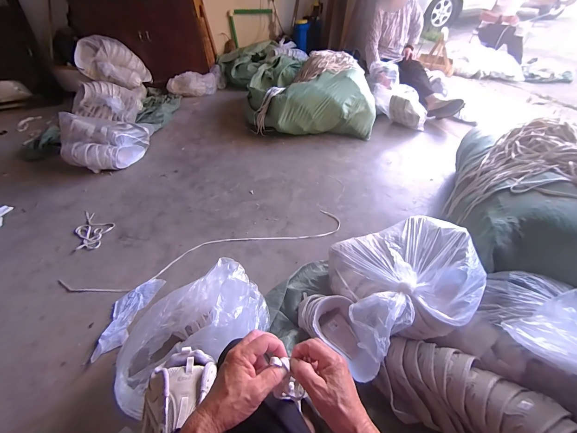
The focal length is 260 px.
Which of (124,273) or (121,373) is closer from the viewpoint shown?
(121,373)

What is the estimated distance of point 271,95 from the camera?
173.3 cm

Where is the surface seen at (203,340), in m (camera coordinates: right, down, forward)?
(-0.218, 0.318, 0.678)

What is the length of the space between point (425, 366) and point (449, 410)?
9.9 centimetres

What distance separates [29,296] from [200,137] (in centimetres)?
130.2

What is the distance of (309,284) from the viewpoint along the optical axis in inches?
39.82

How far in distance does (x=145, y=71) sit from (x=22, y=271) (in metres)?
1.923

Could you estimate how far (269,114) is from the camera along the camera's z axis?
5.692ft

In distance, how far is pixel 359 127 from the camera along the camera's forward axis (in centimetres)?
173.0

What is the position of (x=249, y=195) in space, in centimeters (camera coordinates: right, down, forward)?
(-20.6, -11.1, 140.9)

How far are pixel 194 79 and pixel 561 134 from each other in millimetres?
2569

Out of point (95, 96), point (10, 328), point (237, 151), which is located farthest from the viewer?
point (95, 96)

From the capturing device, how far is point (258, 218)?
50.73 inches

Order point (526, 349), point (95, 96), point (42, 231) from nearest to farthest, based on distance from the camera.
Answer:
point (526, 349)
point (42, 231)
point (95, 96)

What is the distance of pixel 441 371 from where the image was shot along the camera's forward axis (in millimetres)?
662

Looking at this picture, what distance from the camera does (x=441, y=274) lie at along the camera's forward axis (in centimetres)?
71.5

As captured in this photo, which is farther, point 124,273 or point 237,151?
point 237,151

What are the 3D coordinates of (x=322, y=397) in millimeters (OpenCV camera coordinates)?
(41, 215, 313)

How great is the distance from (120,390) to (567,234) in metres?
1.260

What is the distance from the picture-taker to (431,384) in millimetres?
650

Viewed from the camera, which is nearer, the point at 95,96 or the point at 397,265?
the point at 397,265

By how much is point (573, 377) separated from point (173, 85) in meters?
2.974

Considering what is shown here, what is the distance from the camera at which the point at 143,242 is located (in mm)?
1227
